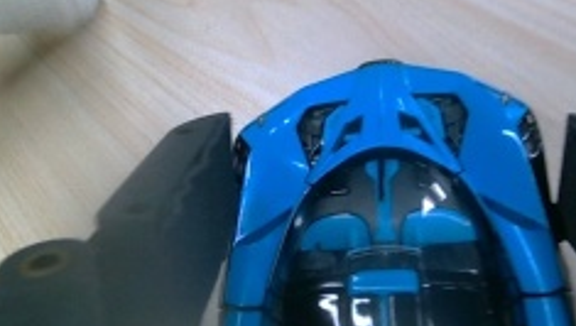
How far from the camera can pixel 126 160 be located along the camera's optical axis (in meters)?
0.156

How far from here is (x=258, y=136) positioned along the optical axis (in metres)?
0.100

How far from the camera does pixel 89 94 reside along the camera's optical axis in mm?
174

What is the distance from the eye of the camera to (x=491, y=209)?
0.082 meters

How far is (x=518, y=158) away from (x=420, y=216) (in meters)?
0.021

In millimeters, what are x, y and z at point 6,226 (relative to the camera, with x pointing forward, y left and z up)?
(155, 76, -17)

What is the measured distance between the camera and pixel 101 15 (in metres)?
0.193

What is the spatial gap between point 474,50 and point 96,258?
118mm

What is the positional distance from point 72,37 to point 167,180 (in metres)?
0.134

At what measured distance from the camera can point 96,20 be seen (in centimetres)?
19.2

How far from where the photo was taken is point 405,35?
15.4 centimetres

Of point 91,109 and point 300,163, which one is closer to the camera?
point 300,163

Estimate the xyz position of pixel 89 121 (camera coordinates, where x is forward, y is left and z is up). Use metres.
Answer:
(0.168, 0.059, 0.013)

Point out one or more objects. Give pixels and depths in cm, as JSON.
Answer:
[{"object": "blue toy car", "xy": [388, 229], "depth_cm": 8.3}]

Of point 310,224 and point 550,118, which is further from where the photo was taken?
point 550,118

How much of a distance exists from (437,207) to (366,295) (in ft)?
0.061

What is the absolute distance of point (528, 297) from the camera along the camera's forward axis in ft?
0.248

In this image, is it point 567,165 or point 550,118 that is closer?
point 567,165
